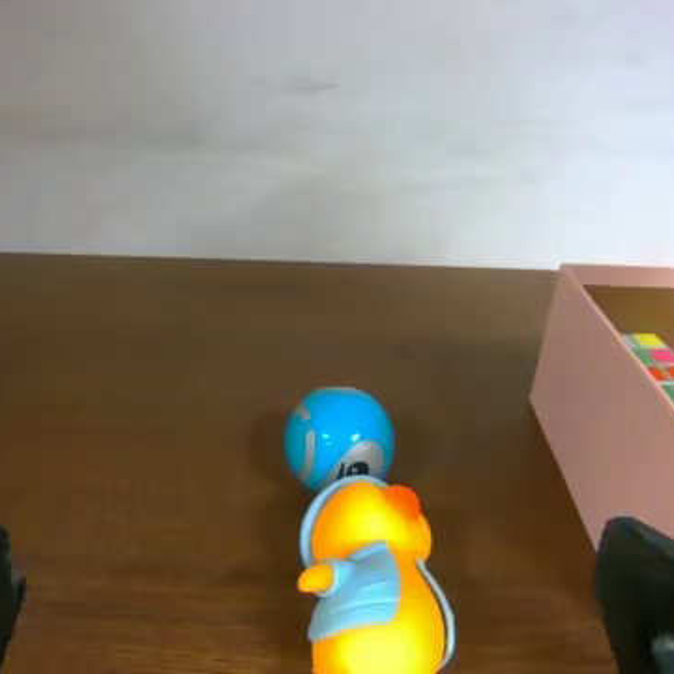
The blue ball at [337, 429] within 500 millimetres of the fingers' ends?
yep
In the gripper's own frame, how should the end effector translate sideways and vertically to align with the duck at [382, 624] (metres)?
right 0.03 metres and down 0.12 metres
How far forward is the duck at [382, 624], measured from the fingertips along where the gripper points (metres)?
0.08 metres
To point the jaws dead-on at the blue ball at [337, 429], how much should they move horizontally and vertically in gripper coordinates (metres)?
right 0.01 metres and down 0.11 metres
